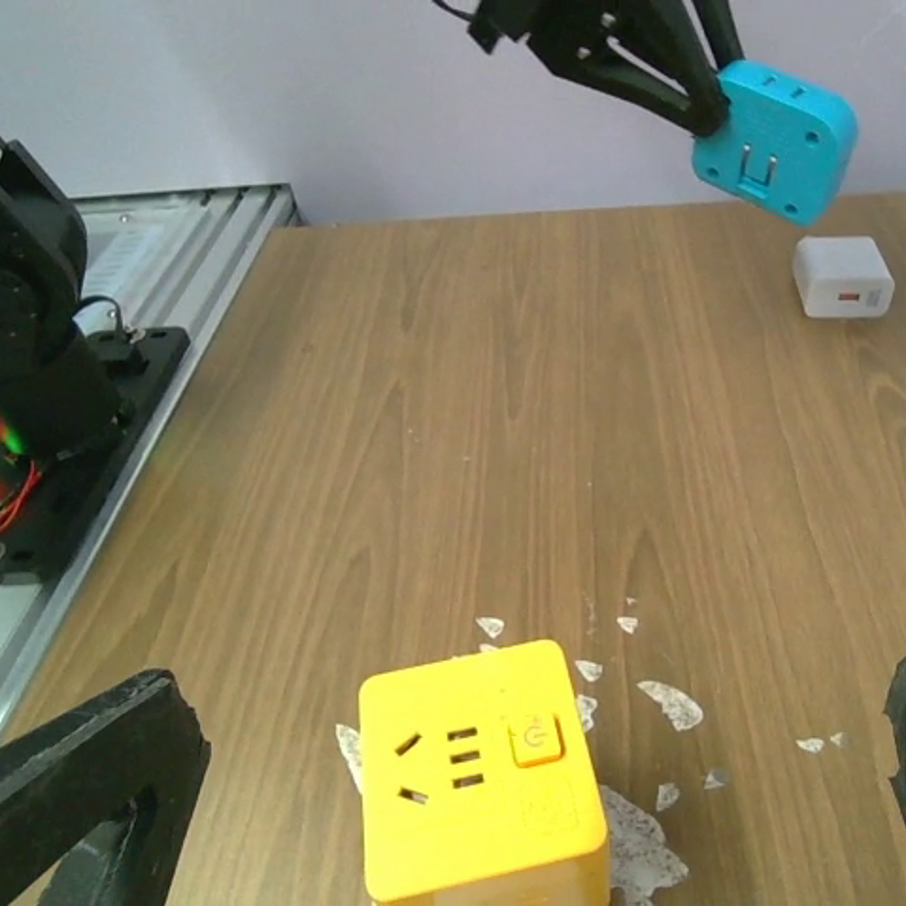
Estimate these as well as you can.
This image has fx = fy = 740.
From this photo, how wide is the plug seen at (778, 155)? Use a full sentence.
For the plug seen at (778, 155), the width is 2.1 in.
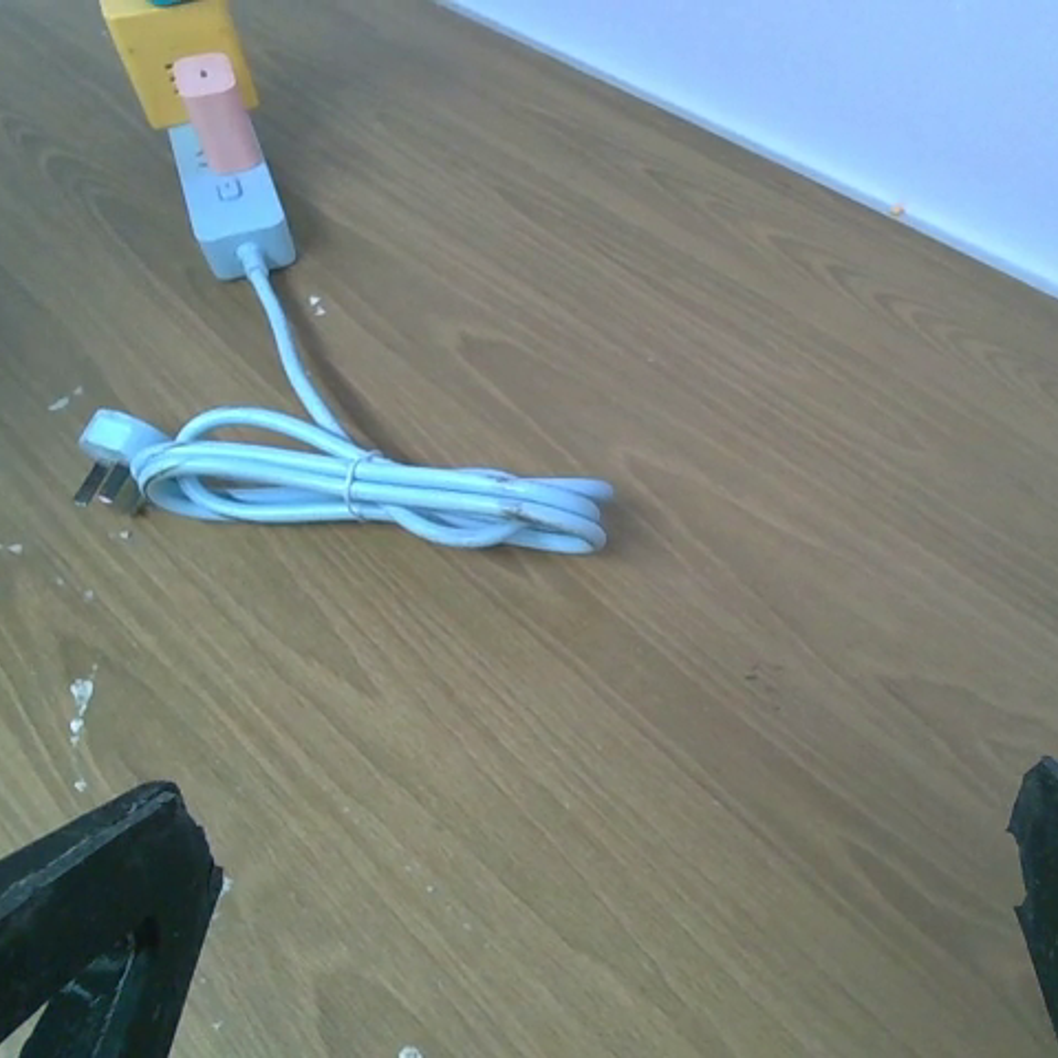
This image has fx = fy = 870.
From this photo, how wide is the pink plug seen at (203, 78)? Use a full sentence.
For the pink plug seen at (203, 78), the width is 1.1 in.
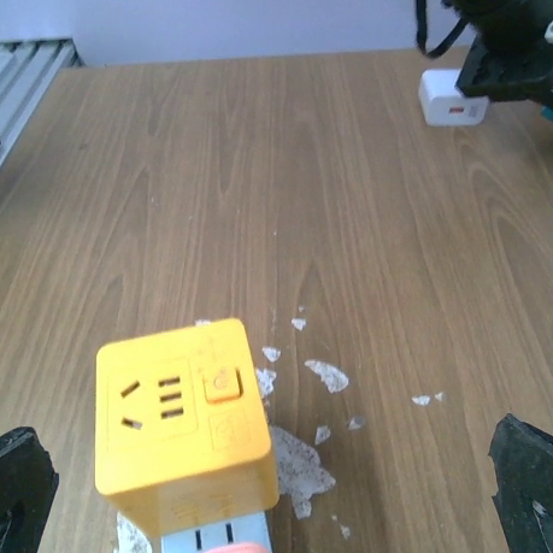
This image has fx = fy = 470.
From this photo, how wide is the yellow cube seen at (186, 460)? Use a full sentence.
For the yellow cube seen at (186, 460), the width is 2.3 in.
